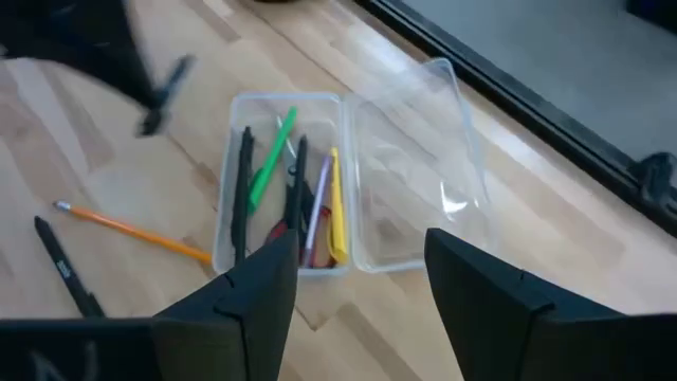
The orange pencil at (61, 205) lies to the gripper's left.
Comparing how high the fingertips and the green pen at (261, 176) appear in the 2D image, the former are lower.
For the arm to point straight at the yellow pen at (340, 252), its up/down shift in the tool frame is 11 cm down.
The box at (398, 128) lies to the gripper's right.
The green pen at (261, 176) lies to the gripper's left.
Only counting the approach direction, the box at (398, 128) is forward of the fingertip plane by 34 cm.
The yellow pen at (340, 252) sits 22 cm from the gripper's fingertips.
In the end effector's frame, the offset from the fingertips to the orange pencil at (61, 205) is 29 cm to the left, 8 cm down and 23 cm forward.
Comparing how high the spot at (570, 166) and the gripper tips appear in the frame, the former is higher.
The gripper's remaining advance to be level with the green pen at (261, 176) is 26 cm.
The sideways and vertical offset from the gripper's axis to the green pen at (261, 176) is 9 cm to the left and 6 cm down.
